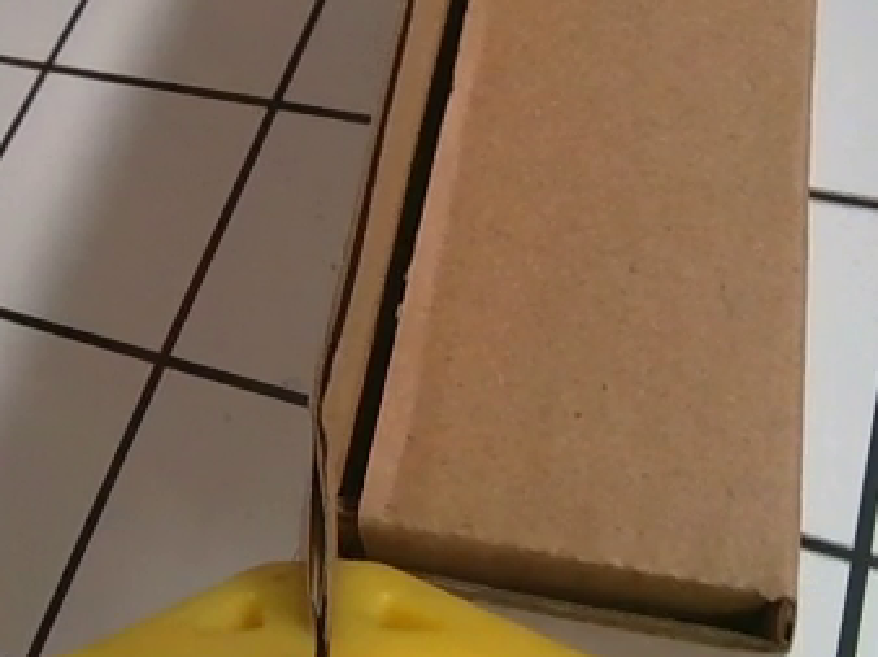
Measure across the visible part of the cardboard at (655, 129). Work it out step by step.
True span ≈ 5.6 cm
Edges: (383, 121), (806, 134)
Span in pixels = √((806 - 383)² + (134 - 121)²) = 423 px
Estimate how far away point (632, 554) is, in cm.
11.2
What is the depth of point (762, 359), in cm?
12.1
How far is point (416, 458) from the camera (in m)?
0.121
